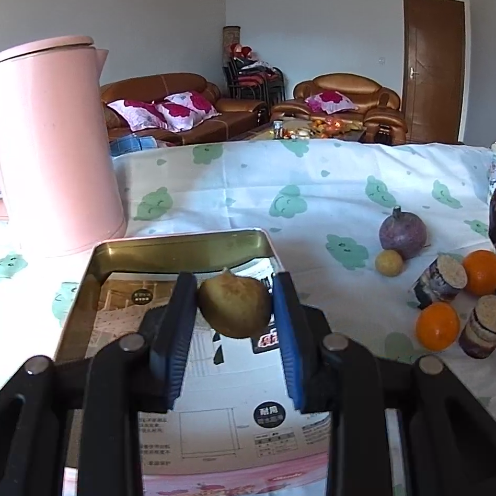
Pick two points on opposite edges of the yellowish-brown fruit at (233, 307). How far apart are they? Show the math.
Physical size ≈ 2.3 cm
Edge pixels: (224, 336), (243, 276)
Size in pixels = √((243 − 224)² + (336 − 276)²) = 63 px
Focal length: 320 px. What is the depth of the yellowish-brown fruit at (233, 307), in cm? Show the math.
Depth = focal length × physical size / size in pixels = 320 × 2.3 / 63 = 11.7 cm
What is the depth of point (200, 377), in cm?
18.6
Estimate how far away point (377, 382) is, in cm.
6.1
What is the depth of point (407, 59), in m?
3.530
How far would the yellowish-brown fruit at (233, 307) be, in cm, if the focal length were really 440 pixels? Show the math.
Depth = focal length × physical size / size in pixels = 440 × 2.3 / 63 = 16.1 cm
